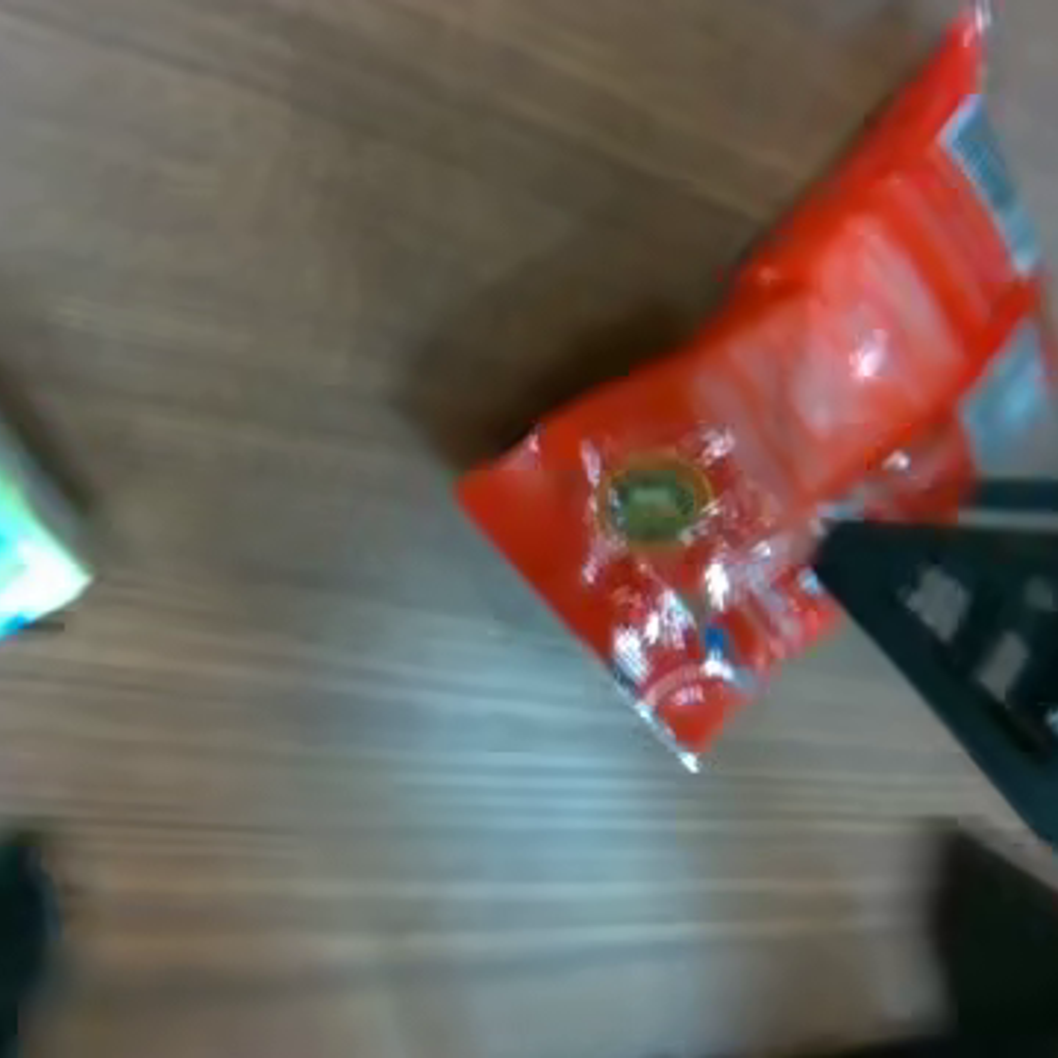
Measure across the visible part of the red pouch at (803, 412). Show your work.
True span ≈ 14.6 cm
Edge pixels: (572, 627), (1021, 212)
Span in the image = sqrt((1021 - 572)^2 + (627 - 212)^2) = 611 px
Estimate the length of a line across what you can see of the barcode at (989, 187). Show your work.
True span ≈ 4.2 cm
Edge pixels: (960, 113), (1024, 271)
Span in the image = sqrt((1024 - 960)^2 + (271 - 113)^2) = 170 px
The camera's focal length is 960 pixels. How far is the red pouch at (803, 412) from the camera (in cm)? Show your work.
Distance = focal length * true span / span in the image = 960 * 14.6 / 611 = 22.9 cm
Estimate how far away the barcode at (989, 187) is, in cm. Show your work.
Distance = focal length * true span / span in the image = 960 * 4.2 / 170 = 23.7 cm
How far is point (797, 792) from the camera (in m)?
0.359
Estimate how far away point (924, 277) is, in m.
0.218
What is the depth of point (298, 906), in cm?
28.8
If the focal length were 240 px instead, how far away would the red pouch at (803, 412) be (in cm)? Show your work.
Distance = focal length * true span / span in the image = 240 * 14.6 / 611 = 5.7 cm
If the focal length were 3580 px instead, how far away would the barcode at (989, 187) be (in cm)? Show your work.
Distance = focal length * true span / span in the image = 3580 * 4.2 / 170 = 88.4 cm
